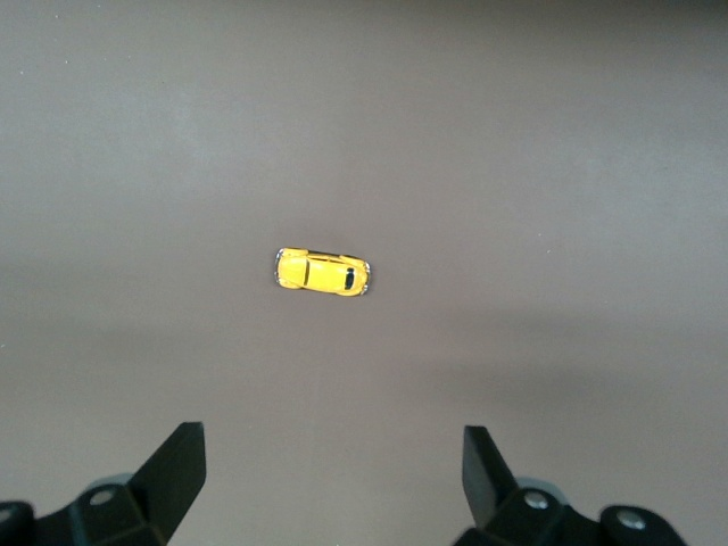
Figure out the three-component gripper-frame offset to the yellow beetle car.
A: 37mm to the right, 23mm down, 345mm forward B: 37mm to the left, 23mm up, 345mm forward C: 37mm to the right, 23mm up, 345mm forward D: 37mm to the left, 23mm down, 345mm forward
B

